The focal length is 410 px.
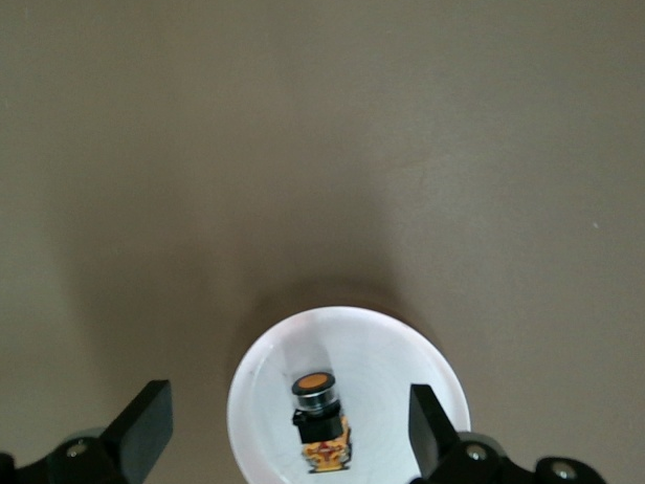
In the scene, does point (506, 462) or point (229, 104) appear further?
point (229, 104)

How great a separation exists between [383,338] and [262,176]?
0.159 metres

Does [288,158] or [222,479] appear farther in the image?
[222,479]

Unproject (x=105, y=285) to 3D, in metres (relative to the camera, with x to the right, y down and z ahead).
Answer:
(-0.190, 0.038, 0.351)

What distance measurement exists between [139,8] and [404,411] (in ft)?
1.277

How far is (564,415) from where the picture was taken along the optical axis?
0.300 m

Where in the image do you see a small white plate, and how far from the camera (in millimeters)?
(392,359), 310 millimeters

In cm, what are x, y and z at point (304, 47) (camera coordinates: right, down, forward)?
(-1.4, -15.1, 31.4)

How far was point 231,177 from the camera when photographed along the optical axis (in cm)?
32.9

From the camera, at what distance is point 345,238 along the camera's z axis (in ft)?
1.042

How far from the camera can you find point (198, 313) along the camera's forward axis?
1.114 ft

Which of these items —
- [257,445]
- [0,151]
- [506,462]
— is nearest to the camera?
[506,462]

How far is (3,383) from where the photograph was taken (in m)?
0.373

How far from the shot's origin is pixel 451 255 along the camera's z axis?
0.306 m

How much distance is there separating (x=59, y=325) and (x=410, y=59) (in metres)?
0.375

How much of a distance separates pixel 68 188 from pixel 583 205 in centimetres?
41.6

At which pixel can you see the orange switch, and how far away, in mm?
[320, 421], 293 mm

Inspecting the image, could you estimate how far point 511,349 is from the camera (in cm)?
30.3

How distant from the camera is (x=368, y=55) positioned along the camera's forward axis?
307mm
